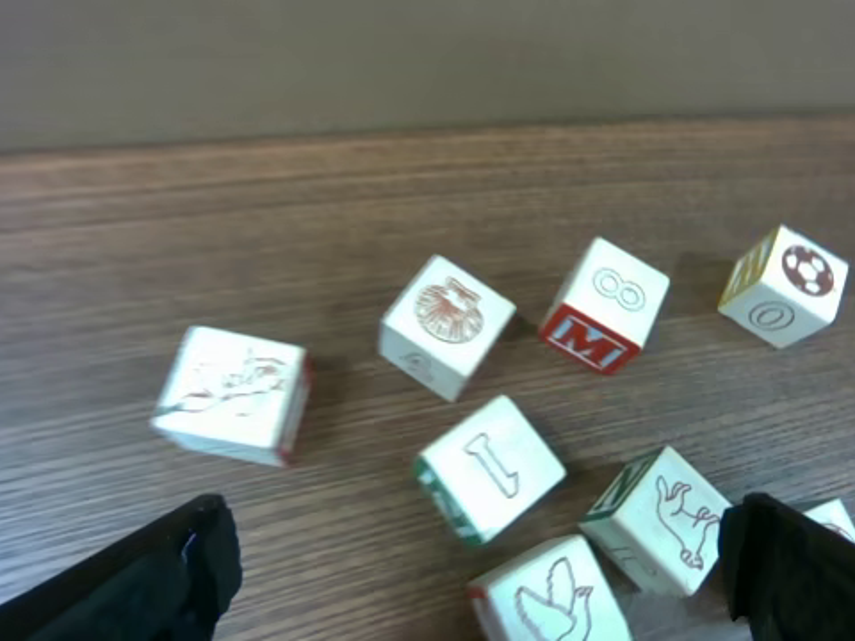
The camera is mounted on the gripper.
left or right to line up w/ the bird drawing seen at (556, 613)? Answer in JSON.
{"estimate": "right"}

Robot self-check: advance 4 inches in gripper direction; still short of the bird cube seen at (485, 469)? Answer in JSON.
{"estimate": false}

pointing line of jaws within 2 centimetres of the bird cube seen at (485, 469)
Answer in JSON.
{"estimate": false}

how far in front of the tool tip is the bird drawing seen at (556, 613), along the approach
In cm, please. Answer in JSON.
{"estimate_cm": 3.4}

